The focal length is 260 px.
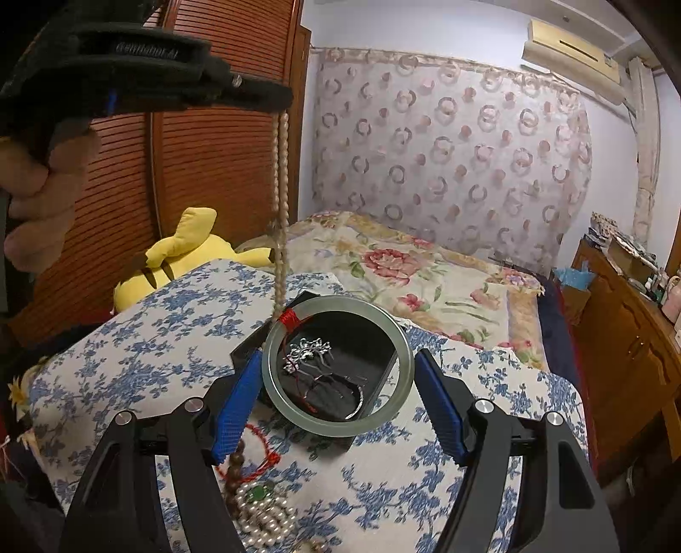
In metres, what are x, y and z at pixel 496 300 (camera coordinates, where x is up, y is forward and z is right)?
(-0.056, 0.956, 0.655)

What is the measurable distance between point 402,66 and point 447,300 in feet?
6.001

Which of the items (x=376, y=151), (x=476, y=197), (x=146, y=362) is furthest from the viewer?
(x=376, y=151)

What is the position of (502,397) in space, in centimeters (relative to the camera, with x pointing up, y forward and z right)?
(-13.3, 25.2, 19.8)

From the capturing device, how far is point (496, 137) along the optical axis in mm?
1421

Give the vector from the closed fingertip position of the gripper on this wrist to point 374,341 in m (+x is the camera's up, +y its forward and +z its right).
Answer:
(-0.026, 0.165, 0.039)

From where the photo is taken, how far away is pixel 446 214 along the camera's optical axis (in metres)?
1.884

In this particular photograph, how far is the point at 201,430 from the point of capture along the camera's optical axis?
6.3cm

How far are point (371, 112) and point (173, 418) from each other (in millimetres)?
2237

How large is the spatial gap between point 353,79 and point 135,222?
1.944 metres

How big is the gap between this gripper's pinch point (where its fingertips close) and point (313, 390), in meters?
0.146

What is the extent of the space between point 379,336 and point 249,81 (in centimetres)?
26.8

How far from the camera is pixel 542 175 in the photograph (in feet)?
4.444

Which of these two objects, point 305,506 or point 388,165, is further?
point 388,165

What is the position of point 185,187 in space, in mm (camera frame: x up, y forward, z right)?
(369, 804, -571)

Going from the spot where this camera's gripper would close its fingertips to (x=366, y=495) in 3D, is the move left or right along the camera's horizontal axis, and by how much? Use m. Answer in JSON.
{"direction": "right", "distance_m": 0.022}

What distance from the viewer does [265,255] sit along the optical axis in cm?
77.7

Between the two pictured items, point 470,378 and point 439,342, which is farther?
point 439,342

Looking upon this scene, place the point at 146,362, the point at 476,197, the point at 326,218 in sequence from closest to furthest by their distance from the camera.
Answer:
1. the point at 146,362
2. the point at 326,218
3. the point at 476,197

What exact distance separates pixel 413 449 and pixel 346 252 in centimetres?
103.5

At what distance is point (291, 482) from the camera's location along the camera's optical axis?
0.568 ft

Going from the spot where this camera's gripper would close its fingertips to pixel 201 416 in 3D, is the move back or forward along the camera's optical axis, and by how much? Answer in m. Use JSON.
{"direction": "back", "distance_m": 0.063}

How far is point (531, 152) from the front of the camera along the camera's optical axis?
4.379 feet

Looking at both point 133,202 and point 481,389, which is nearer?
point 481,389

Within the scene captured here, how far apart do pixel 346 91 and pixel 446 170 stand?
1055 millimetres

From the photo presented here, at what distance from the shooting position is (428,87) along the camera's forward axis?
4.803 ft

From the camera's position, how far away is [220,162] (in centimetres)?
90.8
